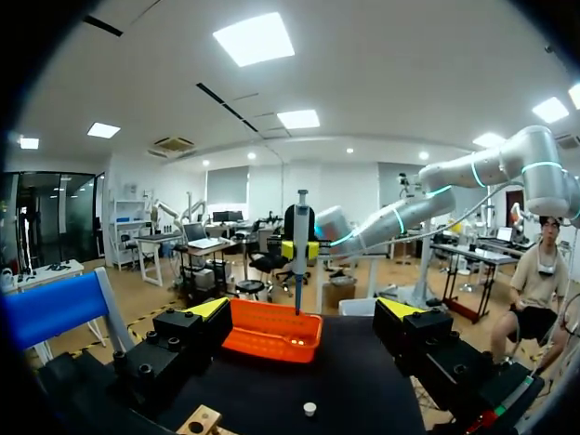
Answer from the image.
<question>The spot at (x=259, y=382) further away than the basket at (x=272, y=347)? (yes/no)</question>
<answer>No</answer>
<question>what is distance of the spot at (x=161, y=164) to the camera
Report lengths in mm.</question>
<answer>4463 mm</answer>
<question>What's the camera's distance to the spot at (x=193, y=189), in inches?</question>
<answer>229.5 in</answer>
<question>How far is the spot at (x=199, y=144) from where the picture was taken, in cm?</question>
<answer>381.5 cm</answer>
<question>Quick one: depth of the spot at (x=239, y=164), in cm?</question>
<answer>559.9 cm</answer>
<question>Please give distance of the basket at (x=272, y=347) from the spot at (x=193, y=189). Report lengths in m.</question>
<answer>6.381 m</answer>
